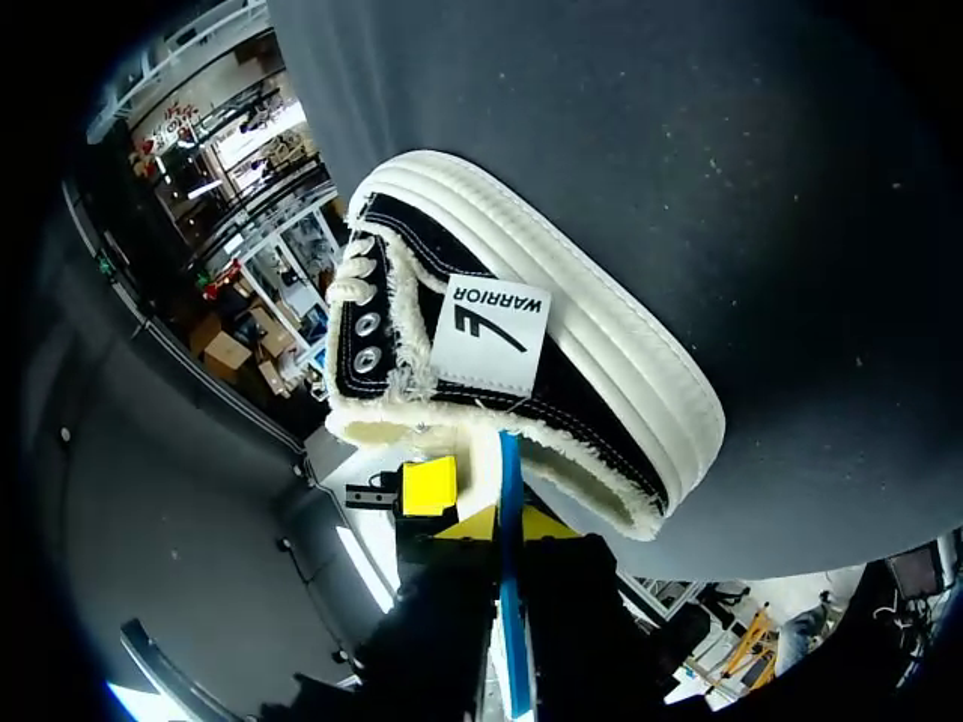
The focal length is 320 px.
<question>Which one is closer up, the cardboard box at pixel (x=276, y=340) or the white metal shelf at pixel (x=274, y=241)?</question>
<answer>white metal shelf</answer>
